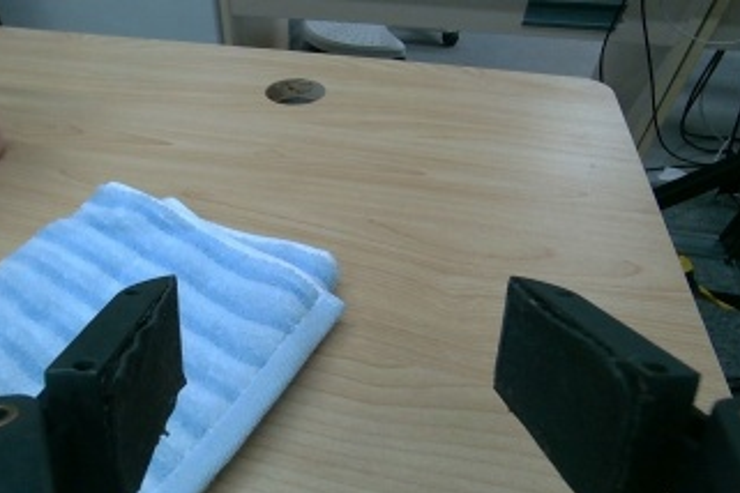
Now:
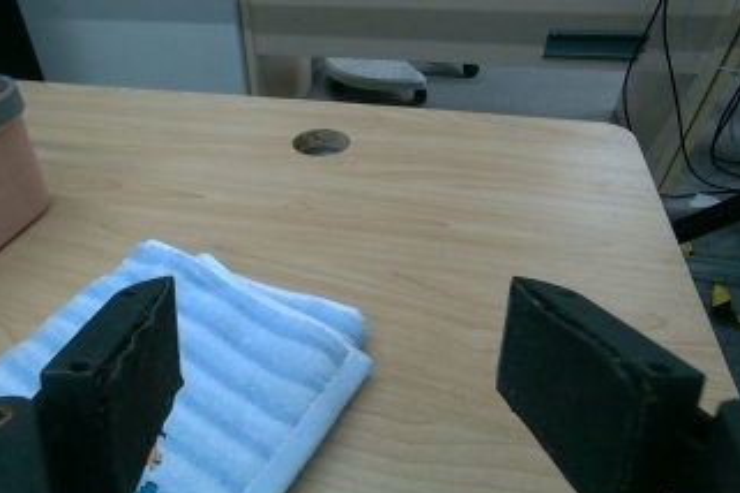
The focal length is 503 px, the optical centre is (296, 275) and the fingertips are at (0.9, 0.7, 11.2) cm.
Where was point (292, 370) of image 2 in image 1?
[259, 312]
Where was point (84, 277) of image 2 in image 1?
[39, 221]
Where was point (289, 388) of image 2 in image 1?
[256, 330]
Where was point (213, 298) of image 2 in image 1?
[177, 240]
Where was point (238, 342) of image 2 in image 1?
[204, 285]
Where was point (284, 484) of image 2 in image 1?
[249, 427]
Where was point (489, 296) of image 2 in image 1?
[466, 243]
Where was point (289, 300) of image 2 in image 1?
[258, 244]
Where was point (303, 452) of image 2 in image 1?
[269, 394]
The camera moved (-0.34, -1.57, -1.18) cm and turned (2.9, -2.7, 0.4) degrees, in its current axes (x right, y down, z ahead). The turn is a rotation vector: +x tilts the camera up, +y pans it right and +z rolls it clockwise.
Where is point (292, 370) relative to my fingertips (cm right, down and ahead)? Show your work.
In image 1: (259, 312)
Lens distortion: small
Corrected for the turn = (259, 312) rotated by (-2.9, 2.7, -0.4) degrees = (283, 338)
Disparity in y = 338 - 370 = -32 px
Pixels from centre = 338 - 275 = 63 px
Depth = (focal length · move down - pixels from centre · move ahead) / disparity = (503 · (-1.57) - 63 · (-1.18)) / (-32) = (-789.71 - (-74.34)) / (-32) = -715.37 / (-32) = 22.4 cm
Right of the camera = (x - centre x) · depth / focal length = (292 - 296) · 22.4 / 503 = -0.2 cm
Down from the camera = (y - centre y) · depth / focal length = (370 - 275) · 22.4 / 503 = 4.2 cm
Offset = (right, down, depth) - fingertips = (-0.2, 4.2, 22.4) - (0.9, 0.7, 11.2) = (-1.1, 3.5, 11.2) cm
Would closing now pinch that exact spot? no
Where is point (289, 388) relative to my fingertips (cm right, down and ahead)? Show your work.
In image 1: (256, 330)
Lens distortion: small
Corrected for the turn = (256, 330) rotated by (-2.9, 2.7, -0.4) degrees = (280, 356)
Disparity in y = 356 - 388 = -32 px
Pixels from centre = 356 - 275 = 81 px
Depth = (focal length · move down - pixels from centre · move ahead) / disparity = (503 · (-1.57) - 81 · (-1.18)) / (-32) = (-789.71 - (-95.58)) / (-32) = -694.13 / (-32) = 21.7 cm
Right of the camera = (x - centre x) · depth / focal length = (289 - 296) · 21.7 / 503 = -0.3 cm
Down from the camera = (y - centre y) · depth / focal length = (388 - 275) · 21.7 / 503 = 4.9 cm
Offset = (right, down, depth) - fingertips = (-0.3, 4.9, 21.7) - (0.9, 0.7, 11.2) = (-1.2, 4.2, 10.5) cm
Would closing now pinch that exact spot? no
